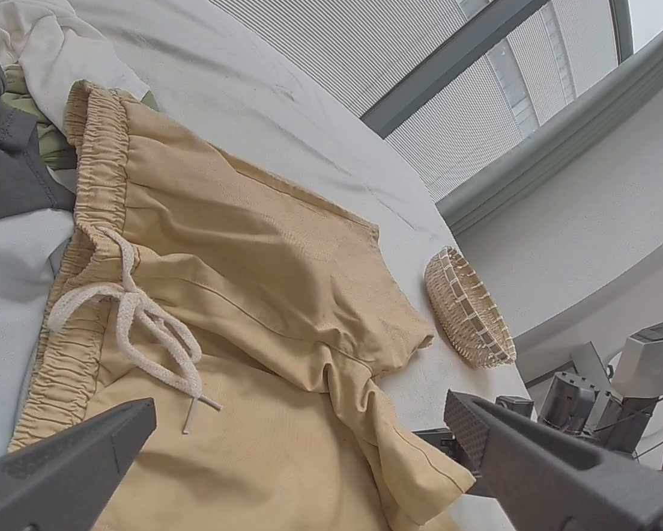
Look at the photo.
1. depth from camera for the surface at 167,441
14.0 cm.
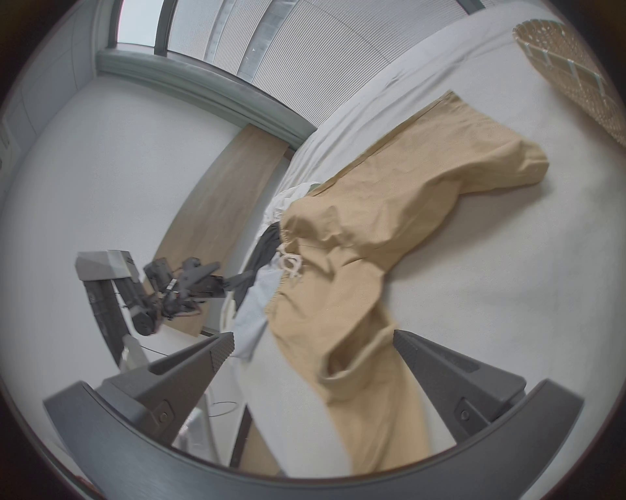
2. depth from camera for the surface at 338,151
46.7 cm.
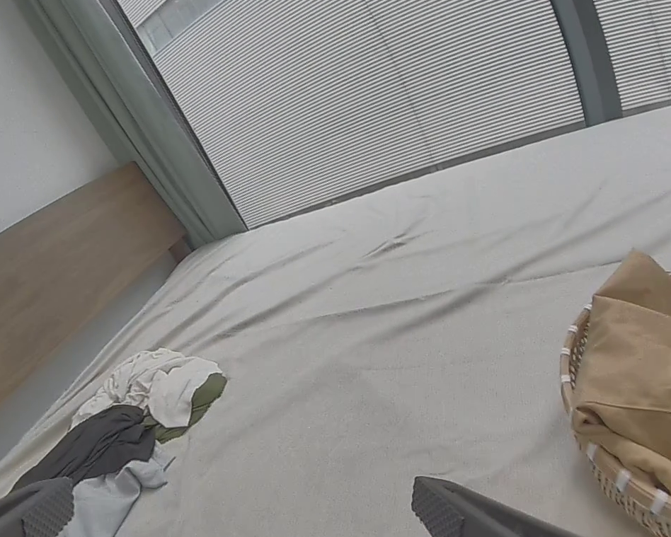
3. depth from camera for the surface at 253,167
140.9 cm.
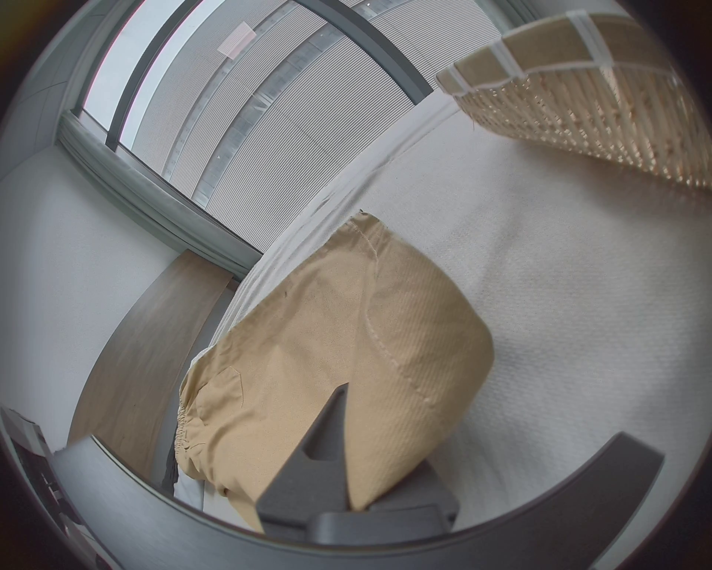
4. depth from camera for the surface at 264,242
117.6 cm.
